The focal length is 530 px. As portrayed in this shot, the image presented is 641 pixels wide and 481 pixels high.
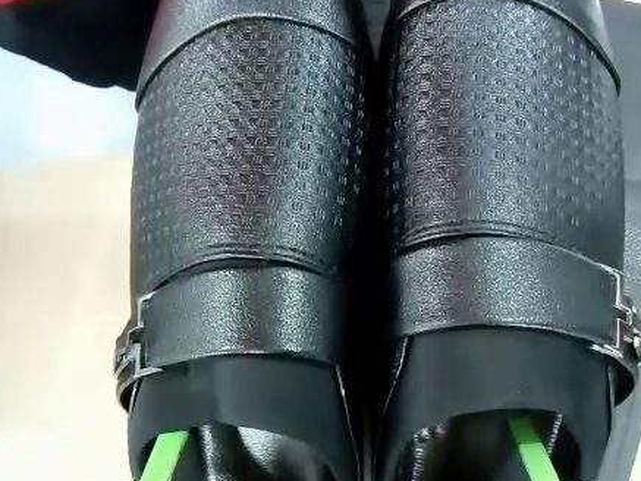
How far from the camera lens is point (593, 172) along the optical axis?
0.410ft

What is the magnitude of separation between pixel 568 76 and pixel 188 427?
130 mm

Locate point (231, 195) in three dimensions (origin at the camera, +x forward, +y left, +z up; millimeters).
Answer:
(127, 21, 11)

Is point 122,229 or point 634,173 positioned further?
point 122,229

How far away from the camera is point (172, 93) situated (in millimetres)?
141

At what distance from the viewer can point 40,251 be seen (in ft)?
1.055

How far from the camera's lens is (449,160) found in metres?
0.125

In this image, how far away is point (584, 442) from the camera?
0.107m

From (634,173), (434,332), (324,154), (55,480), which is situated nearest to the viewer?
(434,332)

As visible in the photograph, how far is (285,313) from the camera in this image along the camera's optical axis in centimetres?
11.6

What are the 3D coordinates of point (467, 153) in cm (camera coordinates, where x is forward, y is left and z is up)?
(12.5, -3.5, 2.1)

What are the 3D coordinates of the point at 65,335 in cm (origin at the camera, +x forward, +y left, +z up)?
(31.3, 16.5, -5.8)

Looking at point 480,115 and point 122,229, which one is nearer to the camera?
point 480,115

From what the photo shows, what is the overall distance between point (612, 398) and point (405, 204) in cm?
7.2

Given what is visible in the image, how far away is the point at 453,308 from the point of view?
0.110 metres

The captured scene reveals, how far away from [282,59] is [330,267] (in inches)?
2.26

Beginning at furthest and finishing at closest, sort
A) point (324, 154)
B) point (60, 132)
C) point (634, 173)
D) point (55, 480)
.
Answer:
point (60, 132)
point (55, 480)
point (634, 173)
point (324, 154)

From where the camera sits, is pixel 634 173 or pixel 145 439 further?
pixel 634 173

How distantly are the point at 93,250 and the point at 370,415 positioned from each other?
249mm

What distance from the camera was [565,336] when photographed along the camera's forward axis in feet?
0.347

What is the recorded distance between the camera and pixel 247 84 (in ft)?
0.442

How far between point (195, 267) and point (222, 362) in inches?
0.94

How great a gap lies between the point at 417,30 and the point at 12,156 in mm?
1501
